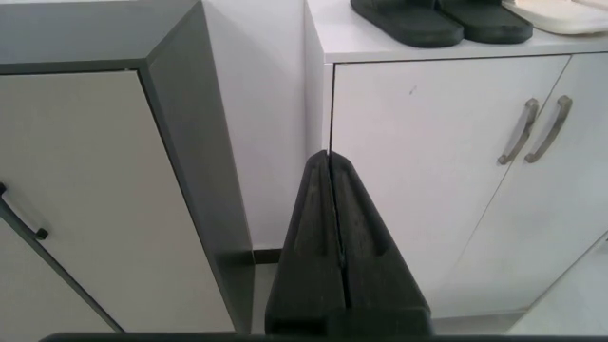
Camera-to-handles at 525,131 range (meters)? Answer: Approx. 0.290 m
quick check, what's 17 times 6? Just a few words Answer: It's 102
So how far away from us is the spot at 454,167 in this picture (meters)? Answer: Approx. 0.329 m
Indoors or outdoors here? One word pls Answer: Indoors
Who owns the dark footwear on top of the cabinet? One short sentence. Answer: I can't tell from the photo who owns it.
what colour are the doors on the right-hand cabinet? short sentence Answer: The right-hand cabinet doors are white.
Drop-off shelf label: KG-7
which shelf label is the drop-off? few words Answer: Shelf label KG-7
